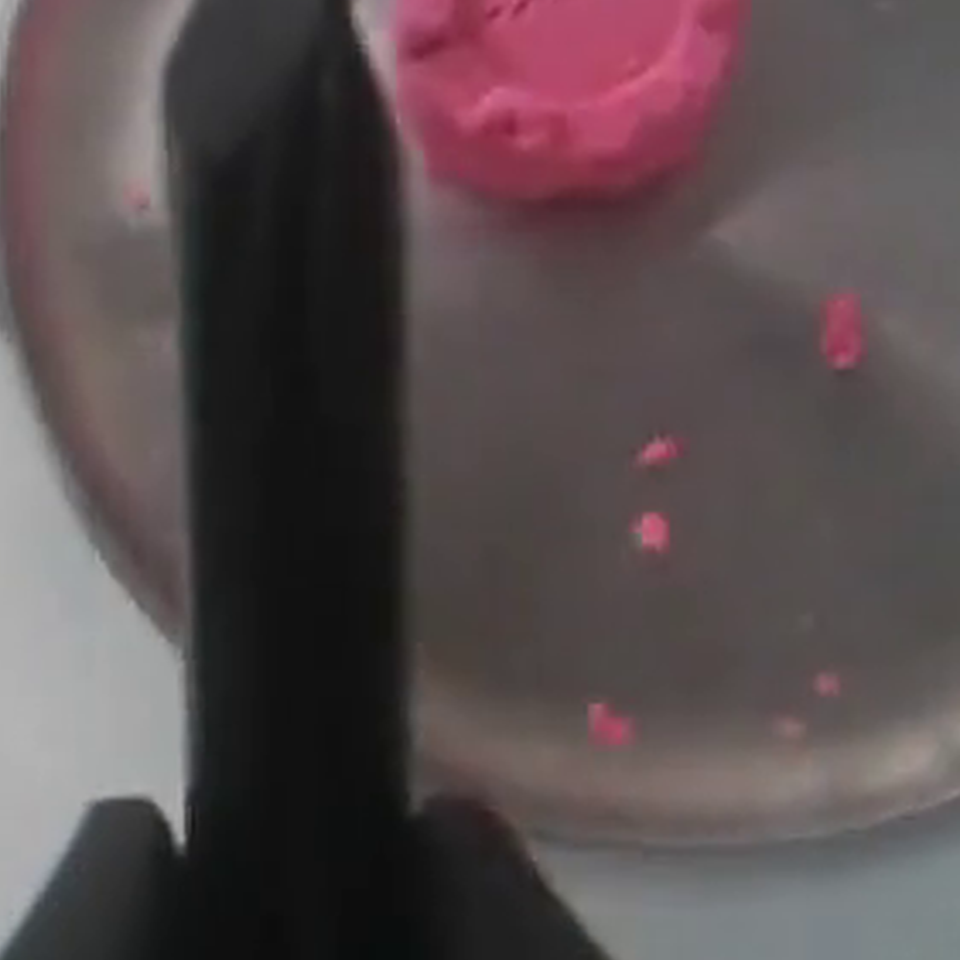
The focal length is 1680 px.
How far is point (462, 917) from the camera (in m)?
0.099
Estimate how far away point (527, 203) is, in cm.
33.0
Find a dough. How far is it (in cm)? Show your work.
Position in the image: (568, 11)
Opposite edges: (390, 27), (745, 8)
Apparent span = √((745 - 390)² + (27 - 8)²) = 356 px
Real span ≈ 6.6 cm
Distance from the camera = focal length · real span / apparent span = 1680 · 6.6 / 356 = 31.1 cm
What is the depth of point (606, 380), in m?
0.323
